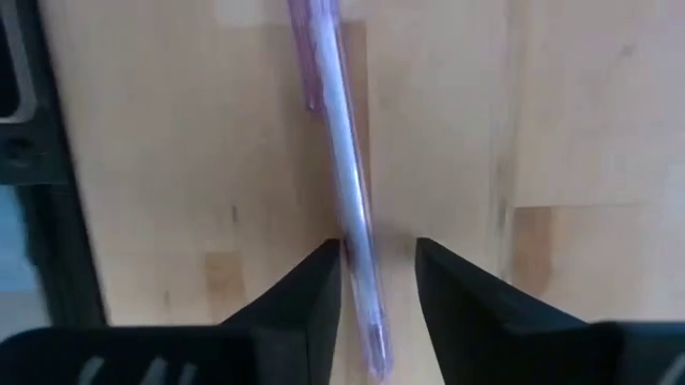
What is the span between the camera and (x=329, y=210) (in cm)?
11.0

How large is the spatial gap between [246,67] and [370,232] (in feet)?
0.206

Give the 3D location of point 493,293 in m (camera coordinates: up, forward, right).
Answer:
(-0.020, 0.070, 0.029)

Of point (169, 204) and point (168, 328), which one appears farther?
point (169, 204)

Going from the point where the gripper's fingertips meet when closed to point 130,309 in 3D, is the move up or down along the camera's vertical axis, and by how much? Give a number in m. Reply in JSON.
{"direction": "down", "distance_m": 0.023}

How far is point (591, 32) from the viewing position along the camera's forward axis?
96 millimetres

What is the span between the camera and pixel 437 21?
0.098 metres

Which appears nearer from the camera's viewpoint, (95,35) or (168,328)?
(168,328)

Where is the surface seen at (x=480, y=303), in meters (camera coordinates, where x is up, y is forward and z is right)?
(-0.021, 0.066, 0.025)

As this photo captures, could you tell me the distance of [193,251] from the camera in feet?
0.380

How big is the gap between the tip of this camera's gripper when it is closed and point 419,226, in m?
0.015

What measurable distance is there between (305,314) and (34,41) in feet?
0.378

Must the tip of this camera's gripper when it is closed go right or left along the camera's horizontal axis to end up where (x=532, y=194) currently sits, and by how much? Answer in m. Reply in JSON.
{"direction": "right", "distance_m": 0.047}

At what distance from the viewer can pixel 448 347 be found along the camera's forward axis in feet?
0.262

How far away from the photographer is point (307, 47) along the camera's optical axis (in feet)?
0.326

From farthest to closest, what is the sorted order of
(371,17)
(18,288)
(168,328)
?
(18,288)
(371,17)
(168,328)

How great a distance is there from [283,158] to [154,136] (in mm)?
41

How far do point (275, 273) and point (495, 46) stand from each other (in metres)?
0.097

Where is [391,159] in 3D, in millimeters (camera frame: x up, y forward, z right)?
(10, 107, 13)

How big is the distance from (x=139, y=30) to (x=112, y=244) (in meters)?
0.070

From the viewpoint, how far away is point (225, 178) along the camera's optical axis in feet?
0.359

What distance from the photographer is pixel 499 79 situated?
0.100m

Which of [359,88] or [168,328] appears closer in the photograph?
[168,328]

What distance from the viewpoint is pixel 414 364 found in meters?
0.124

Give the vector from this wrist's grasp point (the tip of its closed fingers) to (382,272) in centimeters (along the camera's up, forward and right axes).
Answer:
(-0.8, 0.7, 0.1)

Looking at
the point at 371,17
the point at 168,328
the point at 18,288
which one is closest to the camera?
the point at 168,328

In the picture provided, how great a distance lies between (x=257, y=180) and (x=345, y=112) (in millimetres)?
35
